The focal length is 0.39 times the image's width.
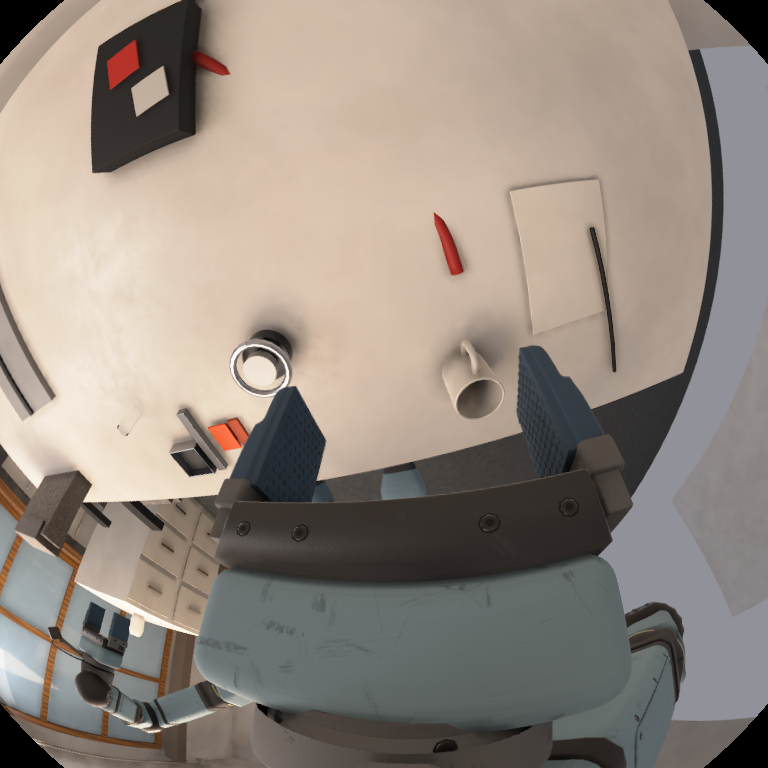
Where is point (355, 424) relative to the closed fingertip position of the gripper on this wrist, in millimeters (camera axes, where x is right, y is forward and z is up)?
(-68, 462, -73)

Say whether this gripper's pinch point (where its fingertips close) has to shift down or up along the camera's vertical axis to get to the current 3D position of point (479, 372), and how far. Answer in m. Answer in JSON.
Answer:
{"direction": "up", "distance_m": 0.025}

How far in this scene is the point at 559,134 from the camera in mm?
302

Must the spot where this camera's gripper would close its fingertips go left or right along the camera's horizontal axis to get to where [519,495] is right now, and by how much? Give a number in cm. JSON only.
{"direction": "right", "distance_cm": 1.8}

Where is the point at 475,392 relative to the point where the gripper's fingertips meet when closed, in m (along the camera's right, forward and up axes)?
(0.155, 0.402, -0.008)

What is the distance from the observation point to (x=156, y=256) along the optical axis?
1.194ft

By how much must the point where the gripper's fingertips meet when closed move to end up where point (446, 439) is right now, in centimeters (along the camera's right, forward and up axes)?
(12.5, 50.9, -11.4)

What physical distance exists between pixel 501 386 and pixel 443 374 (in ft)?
0.37

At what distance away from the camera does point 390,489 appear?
85.6cm

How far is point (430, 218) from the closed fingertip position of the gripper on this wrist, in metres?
0.36

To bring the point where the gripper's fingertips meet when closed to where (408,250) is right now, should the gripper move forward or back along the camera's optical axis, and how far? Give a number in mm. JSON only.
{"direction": "forward", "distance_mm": 283}

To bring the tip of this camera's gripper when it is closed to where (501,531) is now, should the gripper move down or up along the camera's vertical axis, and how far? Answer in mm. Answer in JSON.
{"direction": "down", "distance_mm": 23}

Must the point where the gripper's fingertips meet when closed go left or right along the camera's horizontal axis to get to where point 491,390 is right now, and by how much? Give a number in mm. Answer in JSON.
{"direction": "right", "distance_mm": 175}

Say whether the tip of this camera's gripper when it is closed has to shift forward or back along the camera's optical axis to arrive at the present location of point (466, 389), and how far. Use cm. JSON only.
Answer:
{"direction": "forward", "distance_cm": 41.7}

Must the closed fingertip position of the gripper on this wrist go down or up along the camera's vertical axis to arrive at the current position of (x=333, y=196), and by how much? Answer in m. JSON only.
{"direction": "up", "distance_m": 0.268}

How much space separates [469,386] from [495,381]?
109 millimetres

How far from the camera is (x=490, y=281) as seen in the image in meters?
0.45

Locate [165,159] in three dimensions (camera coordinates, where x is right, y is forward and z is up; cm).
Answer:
(-33.1, 27.9, 34.0)

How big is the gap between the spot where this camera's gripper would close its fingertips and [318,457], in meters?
0.05

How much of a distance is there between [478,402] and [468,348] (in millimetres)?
115
